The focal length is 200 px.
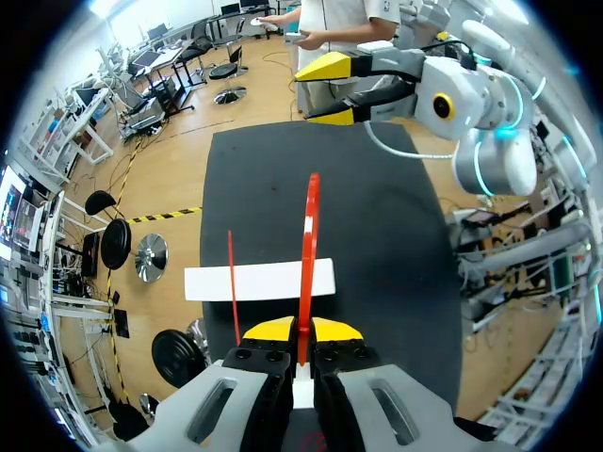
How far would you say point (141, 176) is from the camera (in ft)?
4.597

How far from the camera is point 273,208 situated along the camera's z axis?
48.9 cm

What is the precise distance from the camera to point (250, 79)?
6.132ft

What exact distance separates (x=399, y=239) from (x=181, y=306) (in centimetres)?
135.7

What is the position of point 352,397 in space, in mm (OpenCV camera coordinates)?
(13, 48, 42)

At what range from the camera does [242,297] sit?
0.320 meters

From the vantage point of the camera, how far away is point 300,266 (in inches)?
13.37

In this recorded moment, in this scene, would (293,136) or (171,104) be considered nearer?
(293,136)

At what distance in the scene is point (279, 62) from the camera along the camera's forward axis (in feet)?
6.740

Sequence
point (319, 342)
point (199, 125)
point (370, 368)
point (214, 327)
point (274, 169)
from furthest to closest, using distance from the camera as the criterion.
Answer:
1. point (199, 125)
2. point (274, 169)
3. point (214, 327)
4. point (319, 342)
5. point (370, 368)

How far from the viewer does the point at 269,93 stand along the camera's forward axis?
5.735ft

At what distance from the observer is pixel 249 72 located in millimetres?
1940

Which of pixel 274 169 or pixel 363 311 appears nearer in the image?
pixel 363 311

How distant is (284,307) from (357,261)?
20.0 cm

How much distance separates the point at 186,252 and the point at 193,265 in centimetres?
11.2

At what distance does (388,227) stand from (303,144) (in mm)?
339

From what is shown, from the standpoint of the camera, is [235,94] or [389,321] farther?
[235,94]

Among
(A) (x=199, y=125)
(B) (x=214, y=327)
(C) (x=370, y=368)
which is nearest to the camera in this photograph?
(C) (x=370, y=368)

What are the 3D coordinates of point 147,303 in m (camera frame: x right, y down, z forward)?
(-1.201, 0.537, 1.085)

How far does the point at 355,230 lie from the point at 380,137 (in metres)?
0.349

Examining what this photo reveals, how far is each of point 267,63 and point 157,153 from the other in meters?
1.964

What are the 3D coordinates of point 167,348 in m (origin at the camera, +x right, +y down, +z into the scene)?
(-0.661, 0.553, 0.657)

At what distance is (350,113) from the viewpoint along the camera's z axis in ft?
0.557
